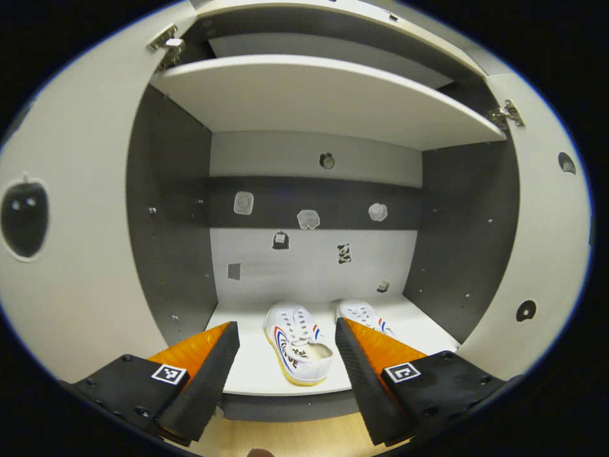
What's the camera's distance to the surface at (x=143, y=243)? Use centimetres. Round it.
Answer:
approximately 16cm
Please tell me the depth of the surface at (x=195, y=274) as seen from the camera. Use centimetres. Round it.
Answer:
approximately 31cm
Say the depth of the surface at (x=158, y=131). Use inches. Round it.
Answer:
approximately 6in
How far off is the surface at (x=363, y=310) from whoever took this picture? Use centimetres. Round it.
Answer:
approximately 38cm
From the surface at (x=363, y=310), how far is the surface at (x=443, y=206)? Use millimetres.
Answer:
approximately 310mm
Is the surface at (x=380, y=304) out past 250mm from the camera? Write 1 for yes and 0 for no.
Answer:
1
